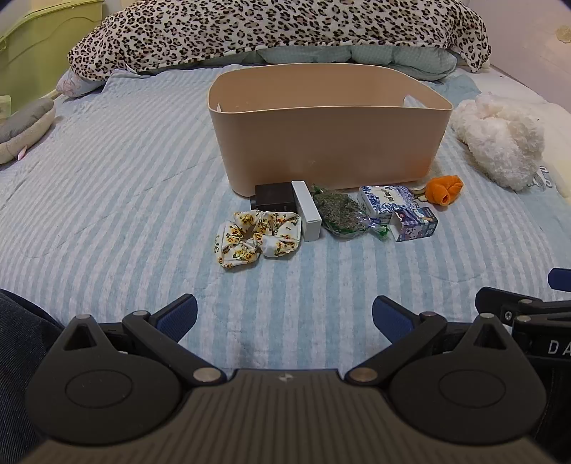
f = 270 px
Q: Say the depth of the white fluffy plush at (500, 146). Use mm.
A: 298 mm
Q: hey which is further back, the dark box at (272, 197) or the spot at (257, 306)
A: the dark box at (272, 197)
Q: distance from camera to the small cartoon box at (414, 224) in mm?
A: 251 mm
